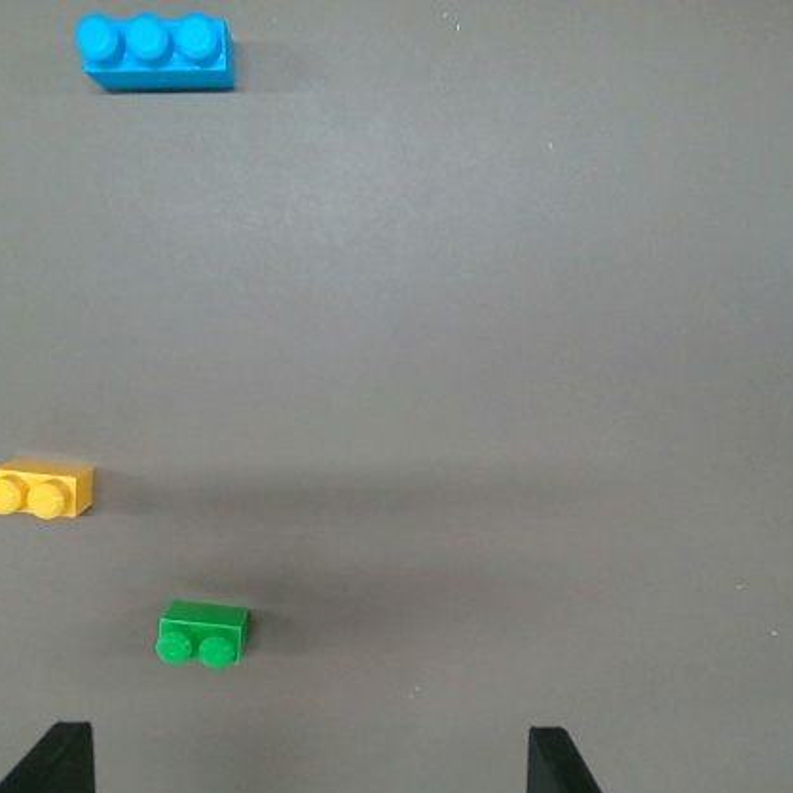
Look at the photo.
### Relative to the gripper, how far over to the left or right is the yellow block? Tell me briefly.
21.9 centimeters left, roughly.

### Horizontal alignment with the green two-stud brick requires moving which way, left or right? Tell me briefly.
Going by the photo, left.

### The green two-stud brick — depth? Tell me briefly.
Depth: 56.3 centimeters.

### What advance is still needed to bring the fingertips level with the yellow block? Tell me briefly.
About 36.5 centimeters, forward only.

